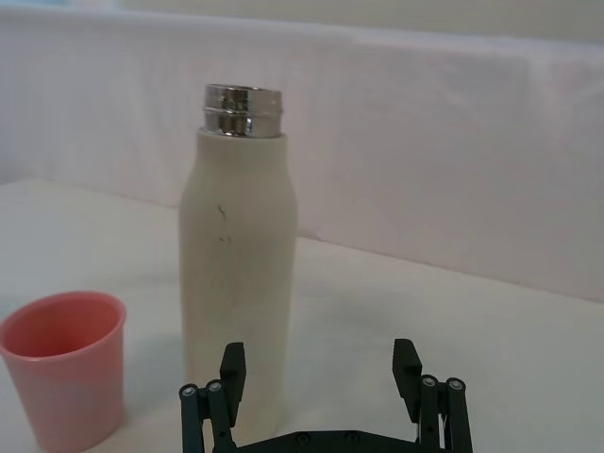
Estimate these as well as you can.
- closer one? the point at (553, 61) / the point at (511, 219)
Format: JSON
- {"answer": "point at (553, 61)"}
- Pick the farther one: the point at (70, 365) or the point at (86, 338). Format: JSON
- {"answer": "point at (86, 338)"}
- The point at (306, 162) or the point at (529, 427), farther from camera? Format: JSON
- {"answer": "point at (306, 162)"}
